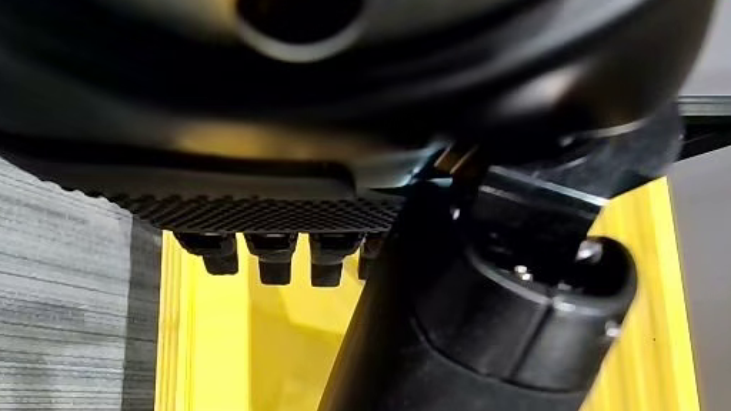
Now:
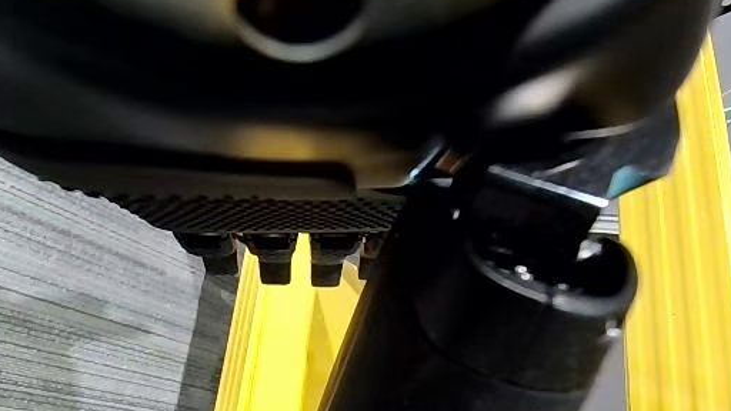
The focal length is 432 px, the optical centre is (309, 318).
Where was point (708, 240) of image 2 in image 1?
hidden
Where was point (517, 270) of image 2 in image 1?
on the gripper
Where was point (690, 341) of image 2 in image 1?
hidden
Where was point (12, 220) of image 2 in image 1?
out of view
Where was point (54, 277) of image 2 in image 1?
out of view
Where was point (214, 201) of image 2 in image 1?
on the gripper
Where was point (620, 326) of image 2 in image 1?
on the gripper
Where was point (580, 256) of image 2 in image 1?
on the gripper
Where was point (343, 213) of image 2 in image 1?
on the gripper
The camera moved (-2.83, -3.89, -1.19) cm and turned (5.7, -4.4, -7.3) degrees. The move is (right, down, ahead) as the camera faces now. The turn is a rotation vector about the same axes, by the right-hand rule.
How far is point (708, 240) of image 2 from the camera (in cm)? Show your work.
Same point in image 1: hidden, so can't triangulate
Depth by eye ~ 24.8 cm
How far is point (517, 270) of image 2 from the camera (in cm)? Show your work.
Same point in image 1: it moves with the camera, so can't triangulate
Depth by eye ~ 6.2 cm
